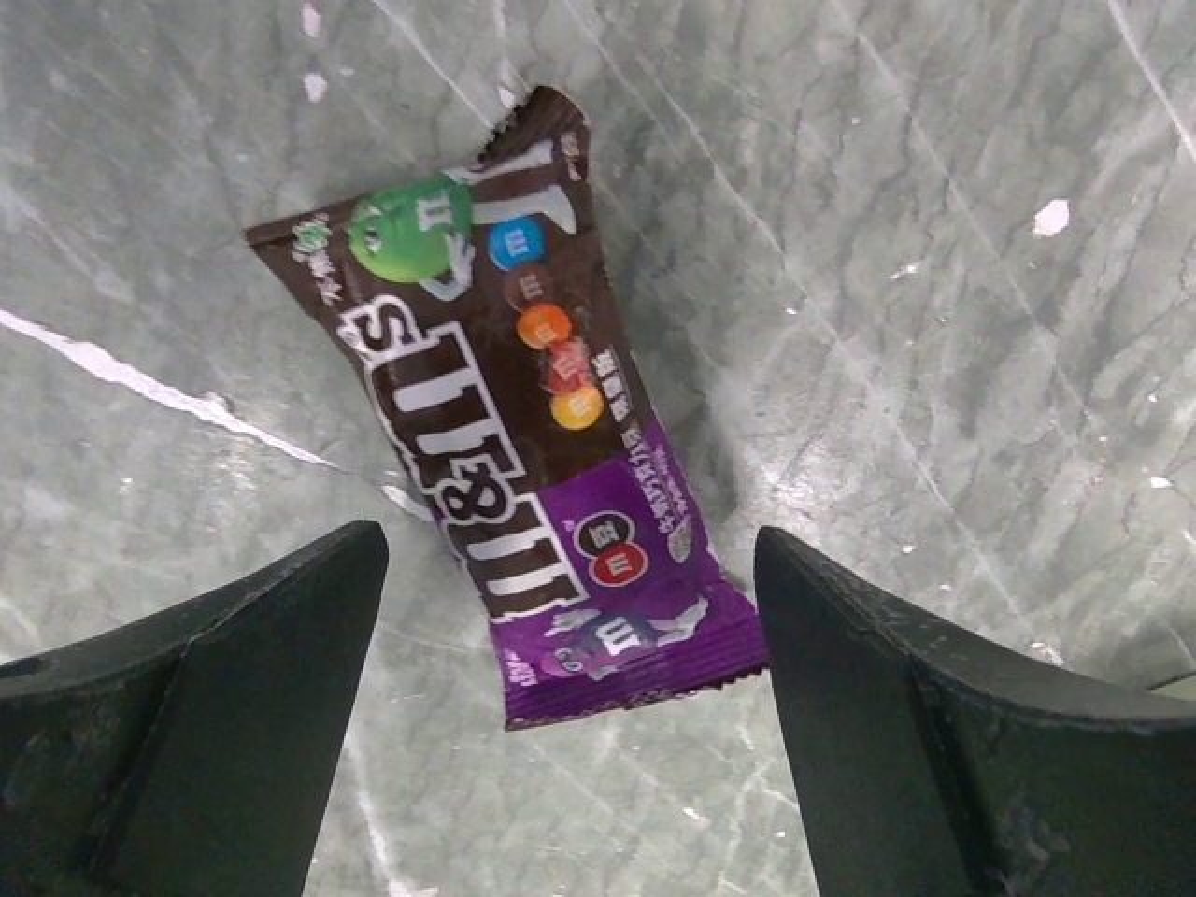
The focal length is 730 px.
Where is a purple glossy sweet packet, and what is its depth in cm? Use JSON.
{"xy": [458, 284], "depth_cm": 12.0}
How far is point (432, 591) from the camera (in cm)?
17.0
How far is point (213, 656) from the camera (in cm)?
8.5
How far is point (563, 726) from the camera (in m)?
0.18
